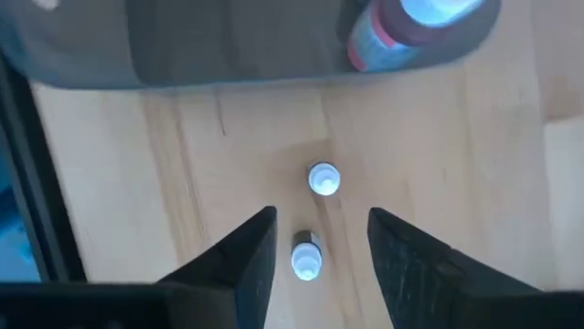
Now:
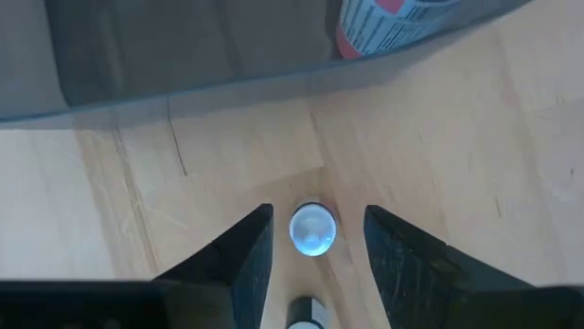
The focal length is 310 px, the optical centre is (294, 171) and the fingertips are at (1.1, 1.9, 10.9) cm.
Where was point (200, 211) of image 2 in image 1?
[234, 164]
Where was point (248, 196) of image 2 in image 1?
[271, 156]
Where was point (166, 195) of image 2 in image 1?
[208, 149]
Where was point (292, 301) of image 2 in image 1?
[296, 233]
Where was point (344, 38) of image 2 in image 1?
[353, 47]
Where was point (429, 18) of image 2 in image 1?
[413, 56]
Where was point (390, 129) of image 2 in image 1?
[377, 117]
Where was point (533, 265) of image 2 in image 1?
[461, 223]
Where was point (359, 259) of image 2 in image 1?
[347, 209]
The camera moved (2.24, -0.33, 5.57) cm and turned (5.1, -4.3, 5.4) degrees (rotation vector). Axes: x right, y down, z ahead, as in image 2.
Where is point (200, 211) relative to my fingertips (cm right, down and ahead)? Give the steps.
In image 1: (234, 164)
Lens distortion: small
With the camera's turn undone = (234, 164) rotated by (-5.1, 4.3, -5.4) degrees = (259, 196)
Shift in x = 259 − 200 = 59 px
Pixels from centre = 259 − 294 = -35 px
Depth = (focal length × move right − pixels from centre × move ahead) ÷ shift = (310 × 2.24 − (-35) × 5.57) ÷ 59 = (694.4 − (-194.95)) ÷ 59 = 889.35 ÷ 59 = 15.1 cm
Right of the camera = (x − centre x) × depth ÷ focal length = (200 − 294) × 15.1 ÷ 310 = -4.6 cm
Down from the camera = (y − centre y) × depth ÷ focal length = (211 − 171) × 15.1 ÷ 310 = 1.9 cm
Offset = (right, down, depth) − fingertips = (-4.6, 1.9, 15.1) − (1.1, 1.9, 10.9) = (-5.7, 0.0, 4.2) cm
Is that point where the fingertips would close? no
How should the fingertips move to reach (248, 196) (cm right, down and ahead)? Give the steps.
In image 1: (271, 156)
Lens distortion: small
With the camera's turn undone = (271, 156) rotated by (-5.1, 4.3, -5.4) degrees = (294, 185)
Shift in x = 294 − 248 = 46 px
Pixels from centre = 294 − 294 = 0 px
Depth = (focal length × move right − pixels from centre × move ahead) ÷ shift = (310 × 2.24 − 0 × 5.57) ÷ 46 = (694.4 − 0) ÷ 46 = 694.4 ÷ 46 = 15.1 cm
Right of the camera = (x − centre x) × depth ÷ focal length = (248 − 294) × 15.1 ÷ 310 = -2.2 cm
Down from the camera = (y − centre y) × depth ÷ focal length = (196 − 171) × 15.1 ÷ 310 = 1.2 cm
Offset = (right, down, depth) − fingertips = (-2.2, 1.2, 15.1) − (1.1, 1.9, 10.9) = (-3.3, -0.7, 4.2) cm
Is that point where the fingertips would close? no
